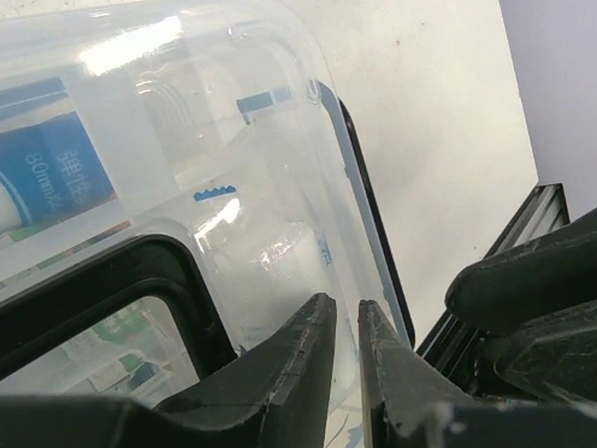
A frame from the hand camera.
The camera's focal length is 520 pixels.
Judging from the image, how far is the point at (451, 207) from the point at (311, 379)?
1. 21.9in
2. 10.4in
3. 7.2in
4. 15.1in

4

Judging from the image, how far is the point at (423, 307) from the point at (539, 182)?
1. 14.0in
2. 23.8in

1

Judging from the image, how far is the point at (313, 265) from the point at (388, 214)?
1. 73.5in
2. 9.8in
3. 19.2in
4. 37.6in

2

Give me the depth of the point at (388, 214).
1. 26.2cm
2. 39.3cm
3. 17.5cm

2

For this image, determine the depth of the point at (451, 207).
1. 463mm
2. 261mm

1

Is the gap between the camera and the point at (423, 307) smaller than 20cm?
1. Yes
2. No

2

